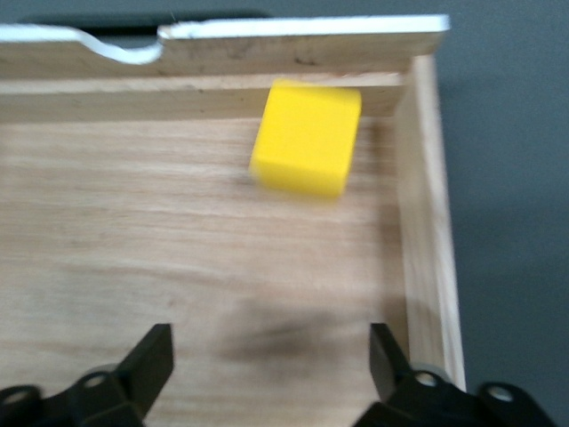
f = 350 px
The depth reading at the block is 0.181 m.
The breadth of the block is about 0.050 m.
